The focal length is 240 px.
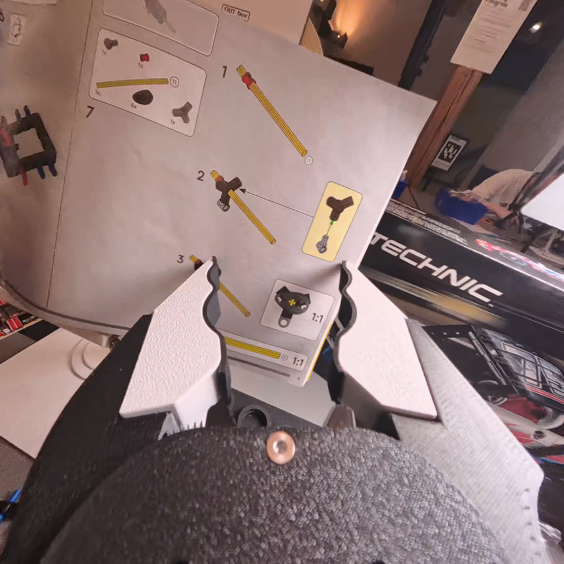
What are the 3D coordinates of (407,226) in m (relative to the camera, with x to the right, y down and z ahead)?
(0.117, -0.051, 0.221)

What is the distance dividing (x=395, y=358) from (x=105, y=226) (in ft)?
0.557

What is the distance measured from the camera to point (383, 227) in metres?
0.231

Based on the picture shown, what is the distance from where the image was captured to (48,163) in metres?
0.142

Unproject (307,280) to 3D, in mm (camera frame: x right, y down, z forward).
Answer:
(16, -1, 146)

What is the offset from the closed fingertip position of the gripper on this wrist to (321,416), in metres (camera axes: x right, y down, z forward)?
(0.053, 0.198, 0.170)

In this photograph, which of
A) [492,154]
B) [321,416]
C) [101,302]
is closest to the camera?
[101,302]

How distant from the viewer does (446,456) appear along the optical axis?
5.2cm

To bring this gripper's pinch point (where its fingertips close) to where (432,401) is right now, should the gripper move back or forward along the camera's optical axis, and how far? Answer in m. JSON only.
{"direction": "back", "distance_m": 0.091}

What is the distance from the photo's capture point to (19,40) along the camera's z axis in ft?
0.447

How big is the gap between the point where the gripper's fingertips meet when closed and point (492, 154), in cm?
451.1

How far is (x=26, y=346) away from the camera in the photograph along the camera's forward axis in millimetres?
297

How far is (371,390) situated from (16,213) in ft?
0.759

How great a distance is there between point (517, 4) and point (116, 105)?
8.334ft

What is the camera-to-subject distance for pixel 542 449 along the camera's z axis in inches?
9.01

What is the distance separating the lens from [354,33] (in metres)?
4.998

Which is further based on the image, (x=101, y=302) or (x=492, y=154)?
(x=492, y=154)

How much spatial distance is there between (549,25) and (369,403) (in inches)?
208.95

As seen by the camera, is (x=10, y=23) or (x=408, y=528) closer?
(x=408, y=528)

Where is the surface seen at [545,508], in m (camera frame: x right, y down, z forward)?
(0.280, 0.241, 0.252)

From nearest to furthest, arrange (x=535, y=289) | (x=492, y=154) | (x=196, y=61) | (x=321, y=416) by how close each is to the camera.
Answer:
(x=196, y=61) < (x=535, y=289) < (x=321, y=416) < (x=492, y=154)

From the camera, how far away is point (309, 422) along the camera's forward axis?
1.025 feet

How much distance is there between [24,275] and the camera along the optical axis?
0.531 ft

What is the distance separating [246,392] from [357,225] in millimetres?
276

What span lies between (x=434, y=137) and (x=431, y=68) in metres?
4.898

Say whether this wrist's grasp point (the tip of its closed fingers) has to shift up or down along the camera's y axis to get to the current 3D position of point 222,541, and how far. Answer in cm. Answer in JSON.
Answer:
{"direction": "down", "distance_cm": 5.6}

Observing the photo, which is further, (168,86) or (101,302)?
(101,302)
